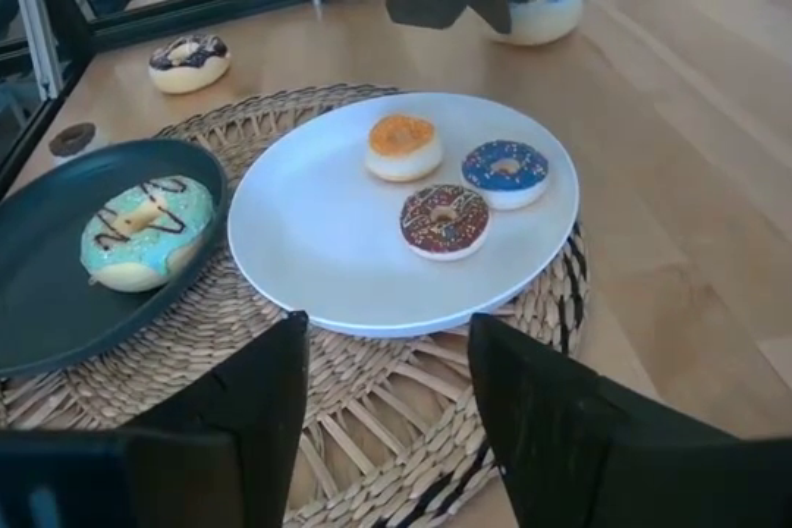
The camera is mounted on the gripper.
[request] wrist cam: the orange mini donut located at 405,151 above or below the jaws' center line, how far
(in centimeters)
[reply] Up: 1.6 cm.
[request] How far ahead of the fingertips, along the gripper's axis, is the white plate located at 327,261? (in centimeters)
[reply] 15.6 cm.
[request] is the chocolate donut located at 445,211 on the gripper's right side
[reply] Yep.
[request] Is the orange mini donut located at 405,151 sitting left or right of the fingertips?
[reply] Right.
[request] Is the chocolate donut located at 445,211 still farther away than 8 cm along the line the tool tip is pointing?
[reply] Yep.
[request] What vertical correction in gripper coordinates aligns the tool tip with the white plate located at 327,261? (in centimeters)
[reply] Down: 3.9 cm.
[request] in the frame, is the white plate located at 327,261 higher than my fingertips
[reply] Yep.
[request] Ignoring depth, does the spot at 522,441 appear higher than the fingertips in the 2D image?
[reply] Nope.
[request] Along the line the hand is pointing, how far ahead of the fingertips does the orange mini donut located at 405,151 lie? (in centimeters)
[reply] 20.3 cm.
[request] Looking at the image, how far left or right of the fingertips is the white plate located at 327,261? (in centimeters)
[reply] Left: 2.4 cm.
